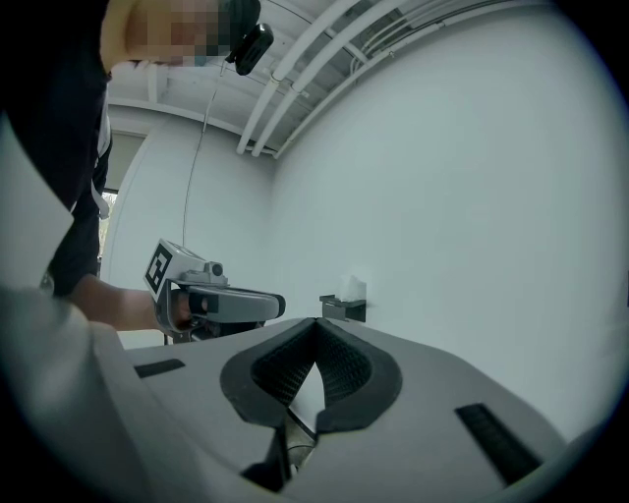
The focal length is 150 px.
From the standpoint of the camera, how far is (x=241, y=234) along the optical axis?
139.8 cm

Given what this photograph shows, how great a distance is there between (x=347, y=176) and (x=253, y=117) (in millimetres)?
1132

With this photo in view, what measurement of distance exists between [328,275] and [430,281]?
47.7 cm

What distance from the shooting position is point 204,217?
1.193 m

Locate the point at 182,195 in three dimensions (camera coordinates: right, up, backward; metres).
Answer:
(-1.249, 0.456, -1.063)

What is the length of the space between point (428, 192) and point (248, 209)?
1536 millimetres

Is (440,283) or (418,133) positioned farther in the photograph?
(418,133)

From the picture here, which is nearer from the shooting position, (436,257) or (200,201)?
(436,257)

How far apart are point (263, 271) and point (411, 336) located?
1.382 meters

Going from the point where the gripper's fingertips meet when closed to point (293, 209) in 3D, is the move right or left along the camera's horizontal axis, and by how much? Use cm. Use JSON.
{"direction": "left", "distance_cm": 18.1}

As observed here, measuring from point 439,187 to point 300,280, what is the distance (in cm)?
88.3

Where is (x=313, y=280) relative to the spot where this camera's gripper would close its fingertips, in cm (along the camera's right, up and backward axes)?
(-1.4, -15.6, -75.1)

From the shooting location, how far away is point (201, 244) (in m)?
1.154

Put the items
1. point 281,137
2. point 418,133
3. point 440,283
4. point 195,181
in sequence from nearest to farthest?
point 440,283 < point 418,133 < point 195,181 < point 281,137

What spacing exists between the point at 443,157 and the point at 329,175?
2.070ft

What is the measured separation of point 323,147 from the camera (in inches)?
38.62

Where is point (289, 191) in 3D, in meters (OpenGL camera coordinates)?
(-0.246, 0.489, -1.287)

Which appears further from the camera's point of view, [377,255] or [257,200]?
[257,200]

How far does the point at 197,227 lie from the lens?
44.97 inches

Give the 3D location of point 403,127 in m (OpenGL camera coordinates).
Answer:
(0.398, 0.541, -0.516)

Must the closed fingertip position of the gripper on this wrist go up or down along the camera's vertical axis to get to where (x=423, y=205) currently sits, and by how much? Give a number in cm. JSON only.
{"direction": "up", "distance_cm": 19.1}

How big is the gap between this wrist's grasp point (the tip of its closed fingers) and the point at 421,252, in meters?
0.490

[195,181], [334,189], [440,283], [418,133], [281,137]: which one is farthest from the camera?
[281,137]

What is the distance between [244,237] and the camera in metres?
1.414

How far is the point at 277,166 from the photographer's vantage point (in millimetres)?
1692

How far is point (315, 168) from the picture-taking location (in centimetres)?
101.6

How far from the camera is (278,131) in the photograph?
160.7 centimetres
